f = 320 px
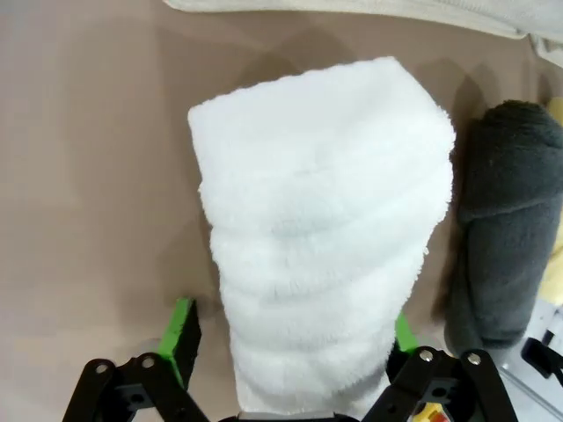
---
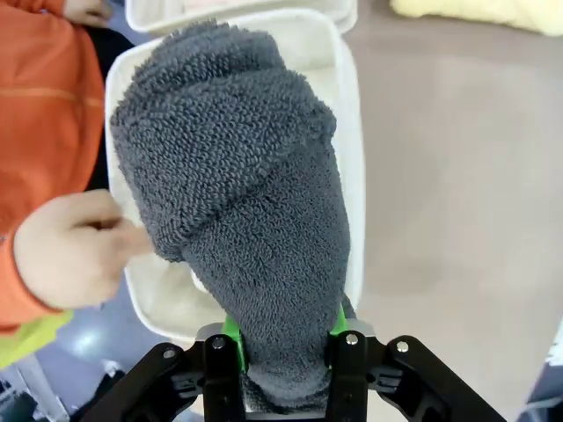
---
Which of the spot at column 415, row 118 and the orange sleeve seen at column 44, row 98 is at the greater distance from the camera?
The orange sleeve seen at column 44, row 98
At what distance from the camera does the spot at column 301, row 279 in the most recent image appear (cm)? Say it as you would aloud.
Eleven centimetres
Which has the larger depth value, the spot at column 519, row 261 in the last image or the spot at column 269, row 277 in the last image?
The spot at column 519, row 261 in the last image
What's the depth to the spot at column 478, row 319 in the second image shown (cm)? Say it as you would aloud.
Thirty-four centimetres
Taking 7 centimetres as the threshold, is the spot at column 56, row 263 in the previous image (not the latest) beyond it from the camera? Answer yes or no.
Yes
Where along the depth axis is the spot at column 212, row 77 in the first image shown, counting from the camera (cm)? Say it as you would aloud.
Twelve centimetres
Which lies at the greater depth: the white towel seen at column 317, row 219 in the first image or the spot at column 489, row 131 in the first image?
The spot at column 489, row 131 in the first image
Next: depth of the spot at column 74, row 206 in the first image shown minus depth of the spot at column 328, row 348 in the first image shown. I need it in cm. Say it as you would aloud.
Two centimetres
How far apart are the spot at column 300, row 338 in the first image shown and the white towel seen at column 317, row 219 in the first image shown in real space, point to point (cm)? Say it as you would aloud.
Four centimetres
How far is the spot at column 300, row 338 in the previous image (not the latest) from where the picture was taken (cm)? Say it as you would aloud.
Nine centimetres
